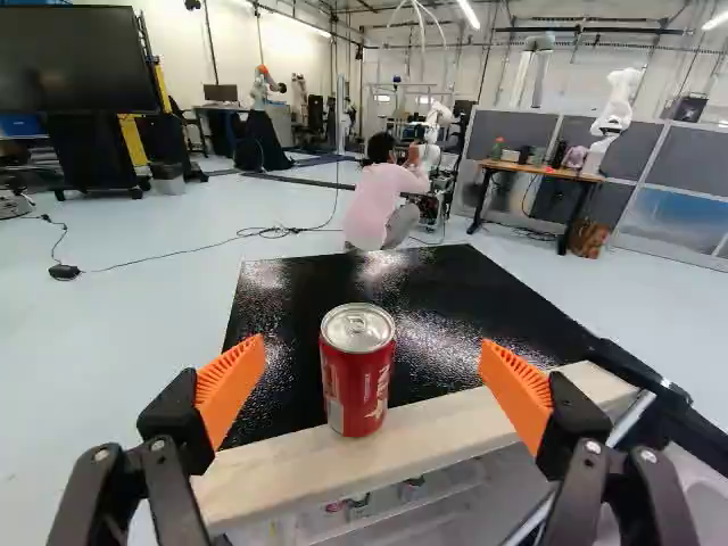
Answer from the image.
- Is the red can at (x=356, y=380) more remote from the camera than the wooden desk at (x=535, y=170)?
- No
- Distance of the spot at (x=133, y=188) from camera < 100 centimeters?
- No
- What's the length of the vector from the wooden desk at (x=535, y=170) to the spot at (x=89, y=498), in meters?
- 3.15 meters
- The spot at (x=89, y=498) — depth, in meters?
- 0.08 meters
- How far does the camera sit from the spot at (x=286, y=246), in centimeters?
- 243 centimeters
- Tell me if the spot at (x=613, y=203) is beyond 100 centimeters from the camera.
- Yes
